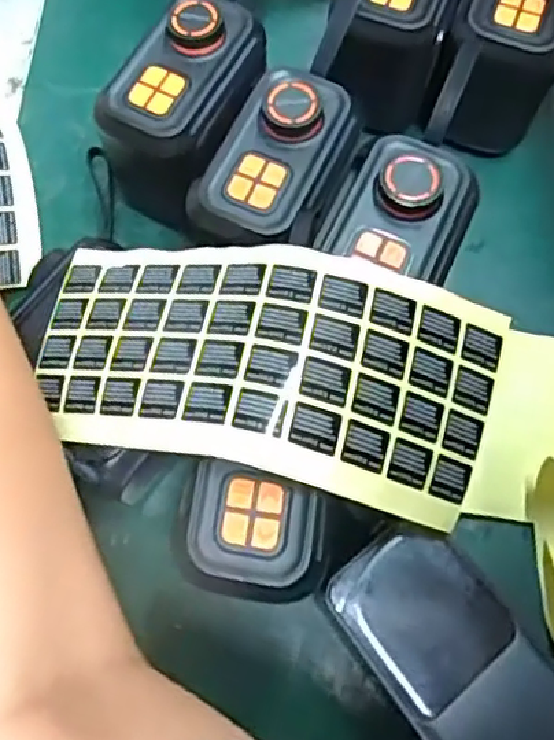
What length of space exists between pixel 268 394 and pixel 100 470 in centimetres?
8.8

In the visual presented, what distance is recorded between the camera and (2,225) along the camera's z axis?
0.380 meters

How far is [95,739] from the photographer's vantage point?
0.186 meters

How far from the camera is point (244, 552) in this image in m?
0.281

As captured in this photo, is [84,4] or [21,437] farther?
[84,4]

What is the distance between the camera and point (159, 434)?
0.944ft

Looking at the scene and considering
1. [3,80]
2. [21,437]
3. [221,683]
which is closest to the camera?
[21,437]

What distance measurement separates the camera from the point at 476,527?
37.2cm

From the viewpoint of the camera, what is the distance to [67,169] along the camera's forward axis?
42.1cm

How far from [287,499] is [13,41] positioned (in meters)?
0.330

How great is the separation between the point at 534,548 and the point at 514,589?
19 millimetres

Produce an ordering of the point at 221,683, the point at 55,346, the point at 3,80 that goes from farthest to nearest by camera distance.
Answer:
the point at 3,80, the point at 221,683, the point at 55,346

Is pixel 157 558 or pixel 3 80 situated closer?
pixel 157 558

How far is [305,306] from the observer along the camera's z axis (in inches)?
11.51

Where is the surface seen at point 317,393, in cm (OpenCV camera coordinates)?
(1.4, 0.6, 28.3)

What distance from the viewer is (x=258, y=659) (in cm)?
36.8

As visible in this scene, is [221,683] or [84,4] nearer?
[221,683]

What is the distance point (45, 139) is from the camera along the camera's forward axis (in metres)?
0.423

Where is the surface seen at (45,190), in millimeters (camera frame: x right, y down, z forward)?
(-130, -102, 419)

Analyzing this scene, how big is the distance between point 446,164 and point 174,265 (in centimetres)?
12.0

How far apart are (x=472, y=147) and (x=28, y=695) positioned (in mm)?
337

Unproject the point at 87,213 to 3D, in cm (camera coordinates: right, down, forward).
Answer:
(-10.6, -8.8, 41.7)

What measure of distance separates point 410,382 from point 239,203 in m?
0.098
